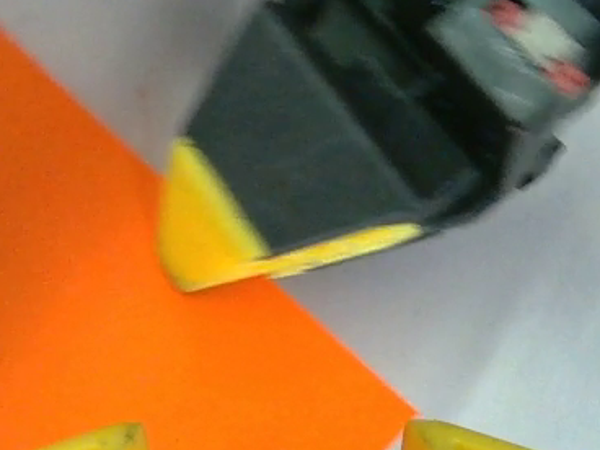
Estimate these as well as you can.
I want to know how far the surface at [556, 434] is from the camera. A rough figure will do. I'd estimate 22 cm.
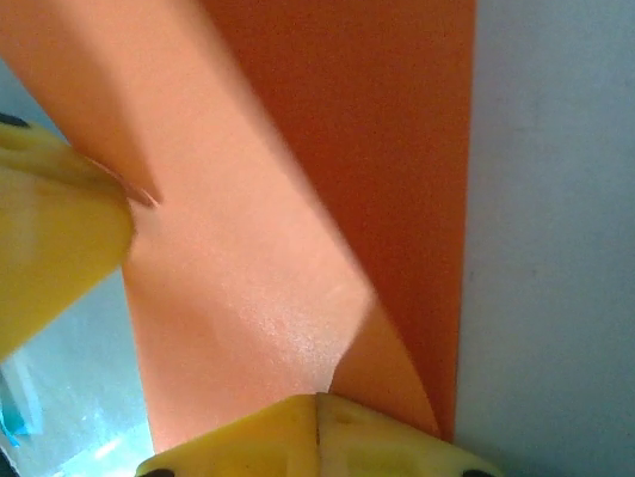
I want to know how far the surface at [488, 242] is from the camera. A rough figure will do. I'd estimate 6 cm.
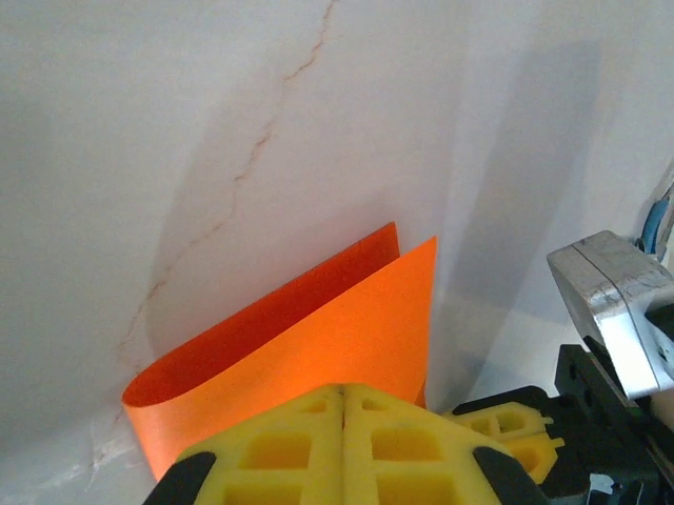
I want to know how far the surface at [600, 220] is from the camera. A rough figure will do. I'd estimate 29 cm.
